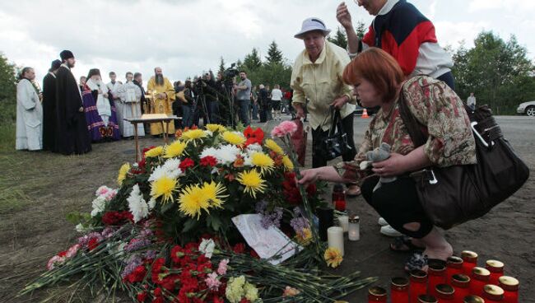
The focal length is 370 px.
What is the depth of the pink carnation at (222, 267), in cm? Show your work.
Opposite edges: (224, 258), (221, 275)
Actual size ≈ 8.6 cm
Apparent size = √((224 − 221)² + (275 − 258)²) = 17 px
Distance from the camera = focal length × actual size / apparent size = 370 × 8.6 / 17 = 187.2 cm
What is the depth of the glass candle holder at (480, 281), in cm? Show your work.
Opposite edges: (480, 266), (480, 295)
Actual size ≈ 11.8 cm
Apparent size = 295 − 266 = 29 px
Distance from the camera = focal length × actual size / apparent size = 370 × 11.8 / 29 = 150.6 cm
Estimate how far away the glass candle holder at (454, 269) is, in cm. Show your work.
Opposite edges: (450, 257), (450, 279)
Actual size ≈ 10.1 cm
Apparent size = 279 − 257 = 22 px
Distance from the camera = focal length × actual size / apparent size = 370 × 10.1 / 22 = 169.9 cm
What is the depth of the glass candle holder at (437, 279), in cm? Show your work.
Opposite edges: (433, 259), (433, 295)
Actual size ≈ 15.8 cm
Apparent size = 295 − 259 = 36 px
Distance from the camera = focal length × actual size / apparent size = 370 × 15.8 / 36 = 162.4 cm
